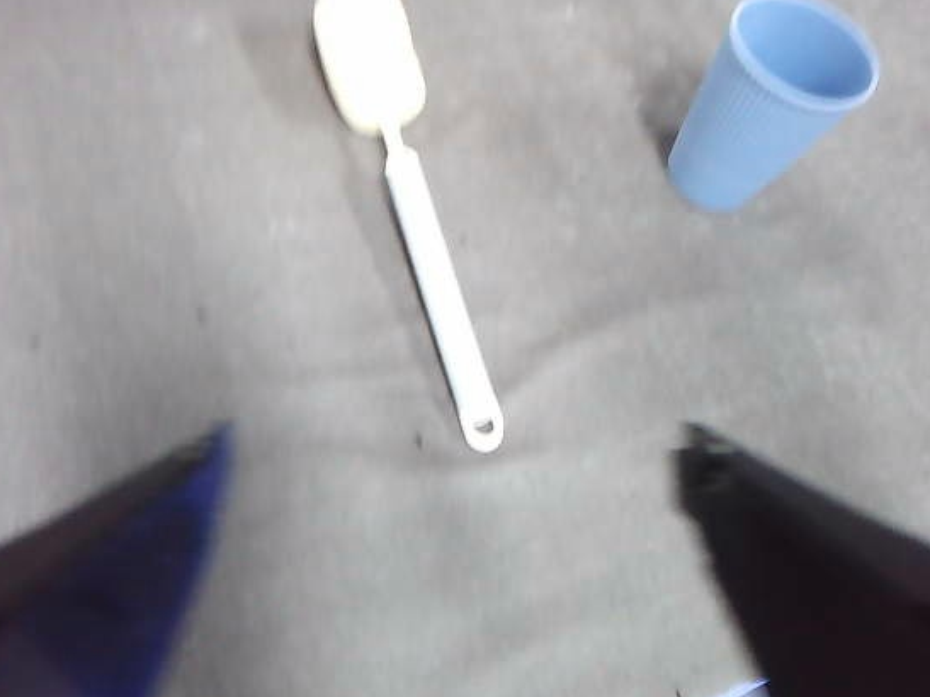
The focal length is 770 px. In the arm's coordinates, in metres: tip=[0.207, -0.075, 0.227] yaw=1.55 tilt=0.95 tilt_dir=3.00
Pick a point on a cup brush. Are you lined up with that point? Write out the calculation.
Cup brush: pixel (410, 208)
Going straight down, the gripper lands at: (364, 656)
Offset right in the image ≈ 0.009 m
Offset up in the image ≈ 0.216 m
Image right, in the arm's axes = (cos(yaw), sin(yaw)) = (cos(1.55), sin(1.55)) = (0.021, 1.000)
Image up, in the arm's axes = (-sin(yaw), cos(yaw)) = (-1.000, 0.021)
Move = offset right * image right + offset up * image up = 0.009 * (0.021, 1.000) + 0.216 * (-1.000, 0.021) = (-0.216, 0.014) m
Target = tip + move = (0.207, -0.075) + (-0.216, 0.014) = (-0.009, -0.061) m
Length of the move = sqrt((-0.216)^2 + 0.014^2) = 0.216 m
Lined up (within 0.02 m)? 0.216 >= 0.02, so no
